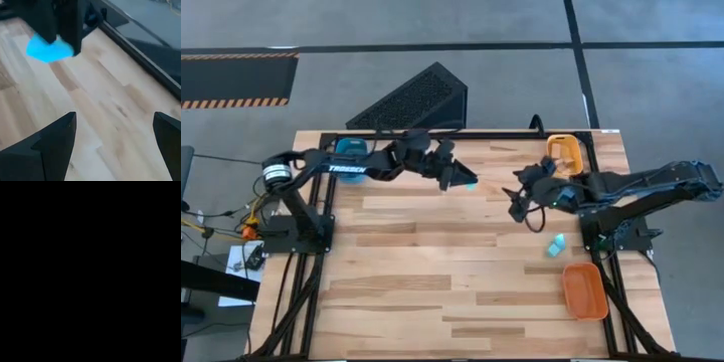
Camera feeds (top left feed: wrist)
Query: Say the move that gets the fingers lined up with the held cube at pixel <50, 50>. Answer in m.
Result: 0.058 m to the left / 0.039 m up
Query: fingertips to the held cube at pixel <50, 50>, forward component along the gripper's axis only? Answer in m.
Result: 0.062 m
